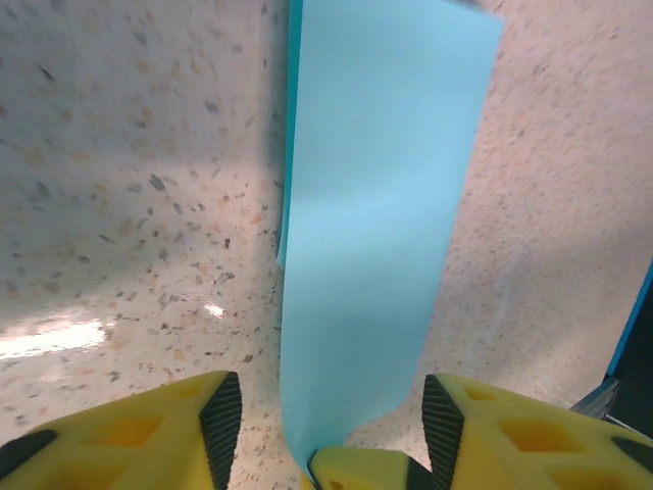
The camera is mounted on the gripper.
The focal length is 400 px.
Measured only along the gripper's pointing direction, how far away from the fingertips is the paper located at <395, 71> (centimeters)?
9.1 centimeters.
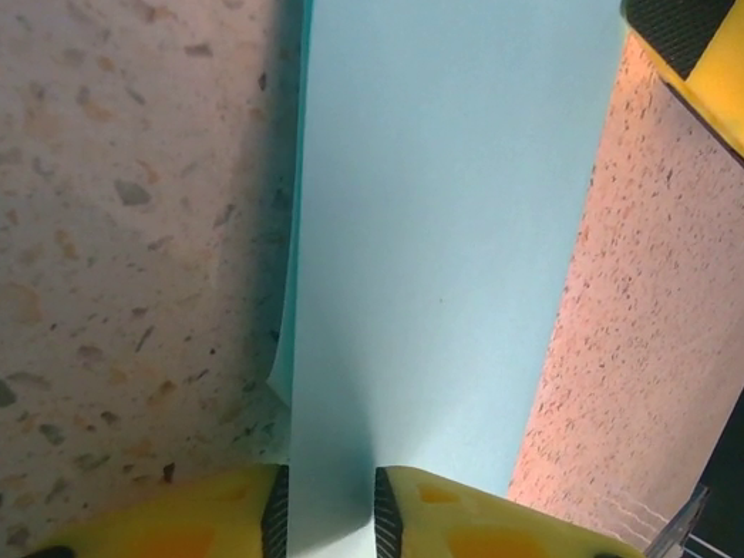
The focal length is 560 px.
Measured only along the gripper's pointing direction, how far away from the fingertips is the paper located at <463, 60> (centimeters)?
3.0 centimeters.
